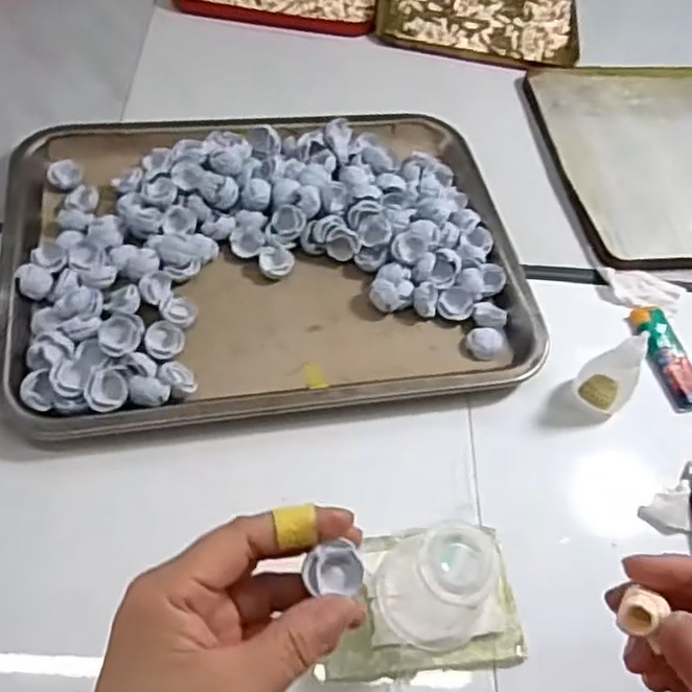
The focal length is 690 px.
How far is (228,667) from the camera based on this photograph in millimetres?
237

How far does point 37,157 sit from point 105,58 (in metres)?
0.14

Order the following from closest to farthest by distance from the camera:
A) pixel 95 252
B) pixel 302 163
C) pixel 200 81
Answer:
pixel 95 252
pixel 302 163
pixel 200 81

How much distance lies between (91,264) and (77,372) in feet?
0.28

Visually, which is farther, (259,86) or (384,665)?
(259,86)

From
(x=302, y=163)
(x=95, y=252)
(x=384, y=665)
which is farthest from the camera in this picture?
(x=302, y=163)

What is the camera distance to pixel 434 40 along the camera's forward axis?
2.155ft

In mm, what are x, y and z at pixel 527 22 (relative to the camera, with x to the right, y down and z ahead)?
(181, -324, 690)

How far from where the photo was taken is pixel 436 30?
26.21 inches

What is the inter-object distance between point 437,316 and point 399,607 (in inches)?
7.80

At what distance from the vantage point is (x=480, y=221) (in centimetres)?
52.2

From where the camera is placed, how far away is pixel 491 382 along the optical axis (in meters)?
0.45

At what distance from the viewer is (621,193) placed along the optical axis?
57.1cm

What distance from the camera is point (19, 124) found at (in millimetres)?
542

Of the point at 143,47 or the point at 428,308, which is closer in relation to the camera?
the point at 428,308

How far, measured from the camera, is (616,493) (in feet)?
1.46

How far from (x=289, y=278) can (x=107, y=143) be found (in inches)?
7.24

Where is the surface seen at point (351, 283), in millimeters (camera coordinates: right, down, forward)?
(4, -45, 494)

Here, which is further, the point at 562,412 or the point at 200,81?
the point at 200,81

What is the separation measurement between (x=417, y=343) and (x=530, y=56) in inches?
14.18

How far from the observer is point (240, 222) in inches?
19.35

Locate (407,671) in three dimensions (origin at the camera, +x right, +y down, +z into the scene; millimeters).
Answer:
(32, 168, 363)

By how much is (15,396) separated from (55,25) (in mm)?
384
